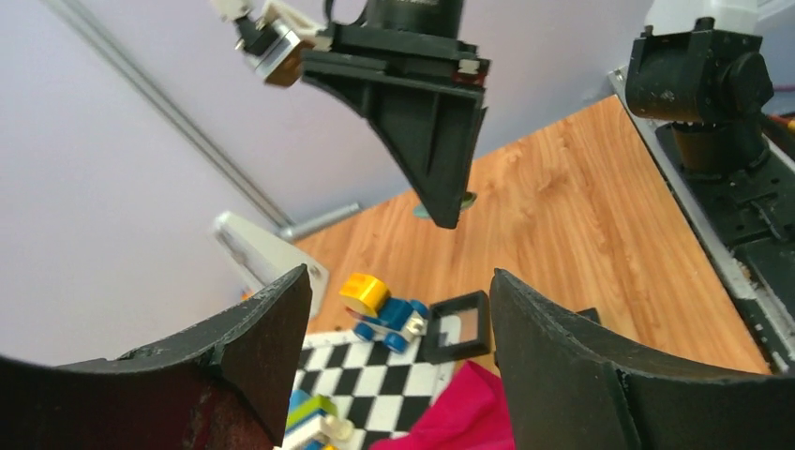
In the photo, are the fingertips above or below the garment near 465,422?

Above.

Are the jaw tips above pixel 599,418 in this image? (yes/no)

Yes.

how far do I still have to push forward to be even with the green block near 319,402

0.050 meters.

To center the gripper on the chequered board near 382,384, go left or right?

Left.

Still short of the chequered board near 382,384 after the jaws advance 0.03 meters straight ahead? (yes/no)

Yes.

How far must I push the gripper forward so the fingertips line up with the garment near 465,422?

0.008 meters.

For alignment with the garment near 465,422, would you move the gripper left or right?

Right.

